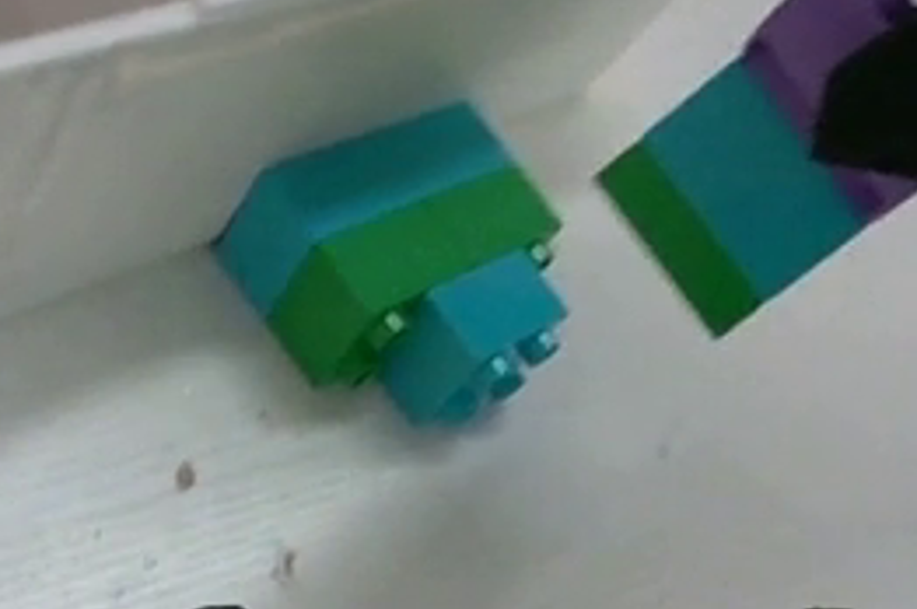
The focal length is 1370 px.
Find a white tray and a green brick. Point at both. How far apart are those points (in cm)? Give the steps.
White tray: at (54, 103), depth ≈ 20.2 cm
Green brick: at (670, 225), depth ≈ 21.2 cm
Offset in the image plane ≈ 9.3 cm
Depth offset = 21.2 − 20.2 = 1.0 cm
Distance = √(offset in the image plane² + depth offset²) = √(9.3² + 1.0²) = 9.4 cm
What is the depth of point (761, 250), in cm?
20.8
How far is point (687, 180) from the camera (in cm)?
20.8
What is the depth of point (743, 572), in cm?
34.5
